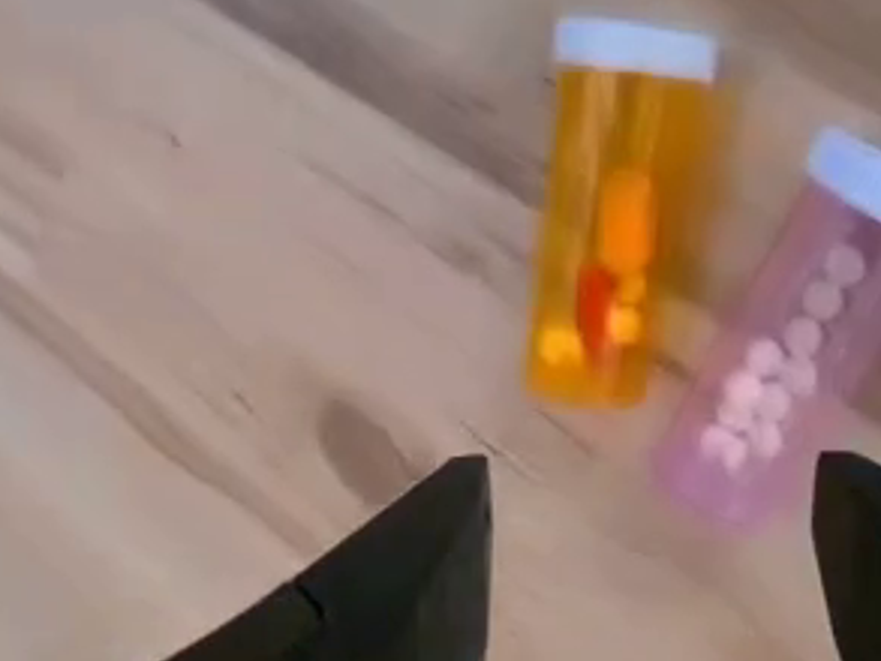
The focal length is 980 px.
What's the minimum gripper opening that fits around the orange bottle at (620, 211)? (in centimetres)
Somewhere near 3 centimetres.
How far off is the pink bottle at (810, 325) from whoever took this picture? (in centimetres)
16 centimetres from the camera.
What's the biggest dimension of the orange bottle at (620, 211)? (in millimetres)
That's around 67 millimetres.
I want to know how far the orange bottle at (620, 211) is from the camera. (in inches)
About 7 inches.
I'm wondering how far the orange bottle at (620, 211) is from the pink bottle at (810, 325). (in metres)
About 0.04 metres.
